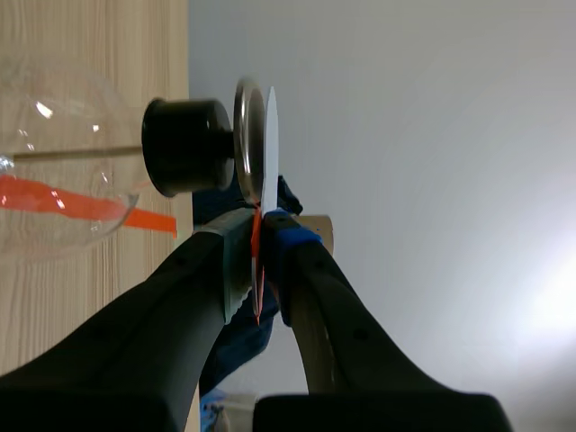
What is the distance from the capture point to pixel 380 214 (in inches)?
47.11

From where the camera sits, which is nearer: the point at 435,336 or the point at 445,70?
the point at 445,70

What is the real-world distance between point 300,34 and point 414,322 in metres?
1.268

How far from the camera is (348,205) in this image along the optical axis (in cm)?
117.8

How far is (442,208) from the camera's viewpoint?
1174 mm

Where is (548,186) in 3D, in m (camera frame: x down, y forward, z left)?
(-0.087, 1.110, -0.814)

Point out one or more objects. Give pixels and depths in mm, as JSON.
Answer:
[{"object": "metal plate", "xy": [245, 135], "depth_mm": 117}, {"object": "flask", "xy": [54, 153], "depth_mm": 241}]

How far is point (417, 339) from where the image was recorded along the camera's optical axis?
1645 millimetres

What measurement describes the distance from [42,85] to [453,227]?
123.1cm

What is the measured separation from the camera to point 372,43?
0.886 m

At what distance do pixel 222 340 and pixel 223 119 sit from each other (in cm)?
52.9

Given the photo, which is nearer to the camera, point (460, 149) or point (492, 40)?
point (492, 40)

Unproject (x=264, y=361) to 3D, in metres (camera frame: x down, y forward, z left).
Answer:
(0.737, 1.752, 0.148)

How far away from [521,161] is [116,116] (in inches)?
44.83

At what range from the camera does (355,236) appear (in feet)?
4.121

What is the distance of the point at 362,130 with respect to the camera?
1021mm

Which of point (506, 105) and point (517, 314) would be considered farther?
point (517, 314)

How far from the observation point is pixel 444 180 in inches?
43.78
